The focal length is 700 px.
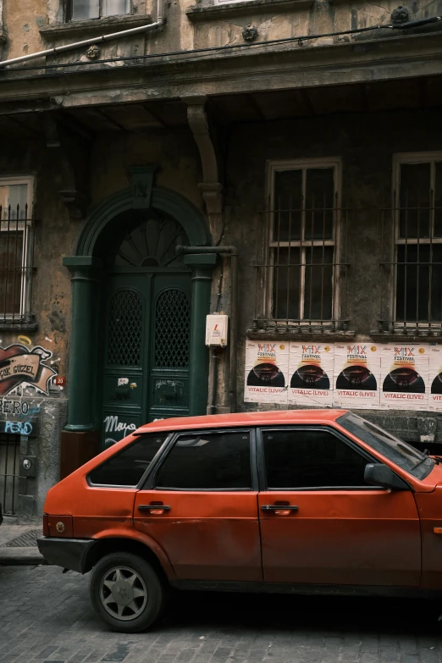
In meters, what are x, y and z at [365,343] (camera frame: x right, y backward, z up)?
(1.77, -8.52, -0.15)

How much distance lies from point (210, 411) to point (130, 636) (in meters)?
3.87

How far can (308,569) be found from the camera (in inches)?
197

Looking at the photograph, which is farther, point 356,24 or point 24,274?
point 24,274

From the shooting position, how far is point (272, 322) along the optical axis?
8984mm

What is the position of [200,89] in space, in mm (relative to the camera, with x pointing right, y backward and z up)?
(-244, -8195, 2851)

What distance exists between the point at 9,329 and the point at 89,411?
65.0 inches

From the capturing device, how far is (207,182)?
29.5 feet

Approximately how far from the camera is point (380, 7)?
7.94 m

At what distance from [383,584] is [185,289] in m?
5.53

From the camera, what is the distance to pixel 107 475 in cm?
561

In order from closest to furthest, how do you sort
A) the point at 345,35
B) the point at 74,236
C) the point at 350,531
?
the point at 350,531 < the point at 345,35 < the point at 74,236

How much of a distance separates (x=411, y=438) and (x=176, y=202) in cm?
429

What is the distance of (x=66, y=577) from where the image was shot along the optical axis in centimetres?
701

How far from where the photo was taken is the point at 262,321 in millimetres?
8953

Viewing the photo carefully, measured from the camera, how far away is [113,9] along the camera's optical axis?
9.26m

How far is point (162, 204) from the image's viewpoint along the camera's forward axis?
9.46 metres

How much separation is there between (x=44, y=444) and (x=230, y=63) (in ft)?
18.1

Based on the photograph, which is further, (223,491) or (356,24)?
(356,24)

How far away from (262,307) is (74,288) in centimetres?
270

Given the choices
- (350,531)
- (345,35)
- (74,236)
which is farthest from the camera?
(74,236)

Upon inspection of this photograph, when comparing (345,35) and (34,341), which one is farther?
(34,341)

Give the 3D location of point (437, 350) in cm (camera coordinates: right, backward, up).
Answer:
(256, -823, -23)
